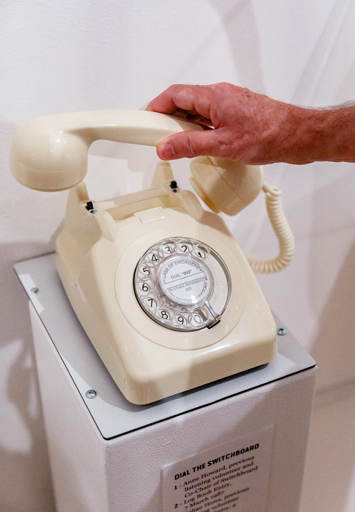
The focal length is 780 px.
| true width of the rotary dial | 7.6 centimeters |
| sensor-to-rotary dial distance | 60.2 centimeters |
